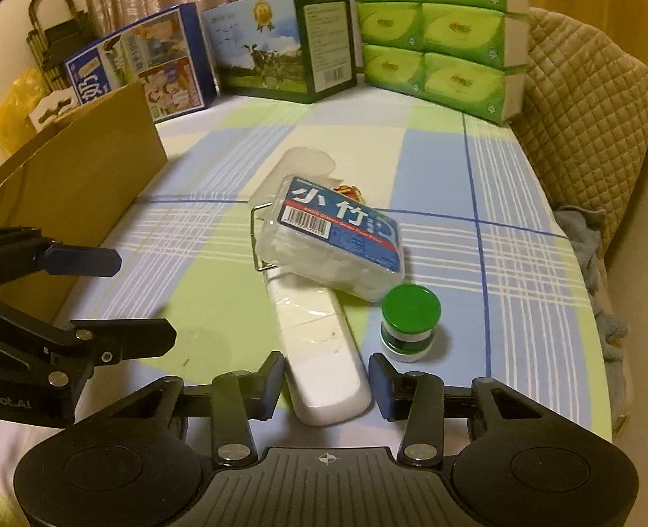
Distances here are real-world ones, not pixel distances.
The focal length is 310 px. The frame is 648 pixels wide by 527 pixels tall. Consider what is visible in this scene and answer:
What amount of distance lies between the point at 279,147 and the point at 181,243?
17.5 cm

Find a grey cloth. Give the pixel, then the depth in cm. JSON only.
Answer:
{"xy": [591, 253], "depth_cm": 49.1}

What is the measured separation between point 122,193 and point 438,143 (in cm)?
37.5

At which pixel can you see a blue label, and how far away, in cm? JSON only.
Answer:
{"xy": [332, 241], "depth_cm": 17.2}

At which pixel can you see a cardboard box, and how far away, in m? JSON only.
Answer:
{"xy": [72, 168], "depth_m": 0.233}

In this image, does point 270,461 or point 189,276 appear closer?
point 270,461

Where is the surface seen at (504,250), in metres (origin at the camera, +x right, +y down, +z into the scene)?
(0.139, -0.012, 0.219)

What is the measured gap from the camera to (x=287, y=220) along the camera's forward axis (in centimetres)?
17.0

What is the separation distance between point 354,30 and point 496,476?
595mm

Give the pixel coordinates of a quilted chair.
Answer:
(583, 130)

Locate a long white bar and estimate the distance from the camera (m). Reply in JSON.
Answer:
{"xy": [323, 355], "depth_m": 0.161}

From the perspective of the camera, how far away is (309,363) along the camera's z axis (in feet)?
0.518

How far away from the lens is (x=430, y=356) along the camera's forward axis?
17.0cm

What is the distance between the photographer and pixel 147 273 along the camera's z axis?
0.246 meters

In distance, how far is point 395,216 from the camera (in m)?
0.257

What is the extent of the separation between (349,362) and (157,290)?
16.7cm

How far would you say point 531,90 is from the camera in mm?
426

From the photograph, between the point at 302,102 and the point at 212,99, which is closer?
the point at 302,102

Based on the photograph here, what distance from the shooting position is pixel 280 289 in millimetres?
194

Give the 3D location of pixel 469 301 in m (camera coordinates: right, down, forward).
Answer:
(0.095, 0.024, 0.192)

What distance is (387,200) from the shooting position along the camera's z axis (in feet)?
0.895

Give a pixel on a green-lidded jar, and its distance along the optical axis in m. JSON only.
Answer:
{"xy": [408, 324], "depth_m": 0.151}

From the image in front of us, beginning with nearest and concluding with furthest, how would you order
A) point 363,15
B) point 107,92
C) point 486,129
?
point 486,129 < point 363,15 < point 107,92
